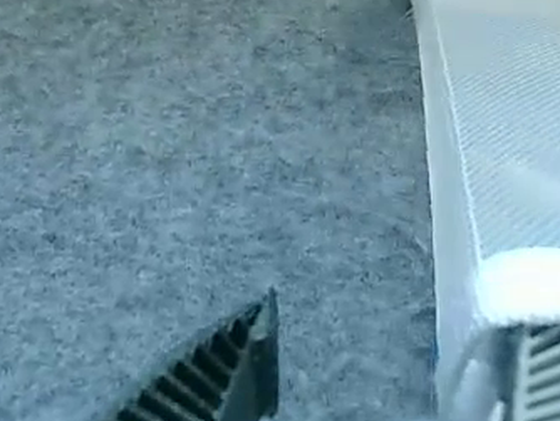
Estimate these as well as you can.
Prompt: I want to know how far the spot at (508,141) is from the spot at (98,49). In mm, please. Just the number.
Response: 138

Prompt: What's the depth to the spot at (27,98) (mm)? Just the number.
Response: 243

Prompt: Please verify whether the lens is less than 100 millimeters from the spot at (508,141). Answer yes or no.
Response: no

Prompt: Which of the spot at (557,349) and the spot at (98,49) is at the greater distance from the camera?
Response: spot at (98,49)

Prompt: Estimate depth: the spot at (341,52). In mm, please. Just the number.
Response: 260

